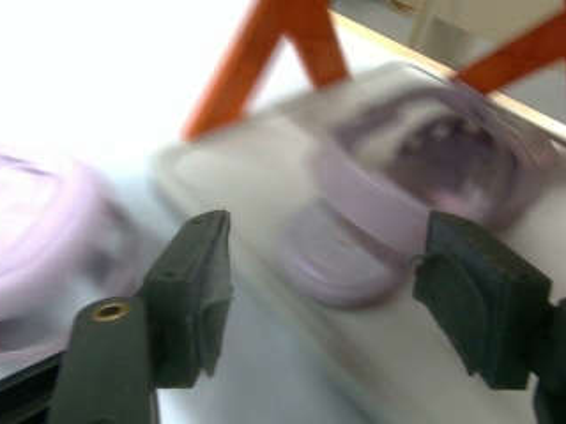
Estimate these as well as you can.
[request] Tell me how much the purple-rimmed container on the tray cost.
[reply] I can't tell what it cost from a photo.
[request] In terms of distance to the camera, which is greater: point (298, 340) or the orange legs seen at (248, 50)?
[reply] The orange legs seen at (248, 50)
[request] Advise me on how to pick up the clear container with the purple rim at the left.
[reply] Grip it gently by its sides and keep it level in case there is something inside.
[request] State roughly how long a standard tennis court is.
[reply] A standard tennis court is about 23.8 metres (78 feet) long.
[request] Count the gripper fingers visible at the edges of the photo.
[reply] Two gripper fingers.
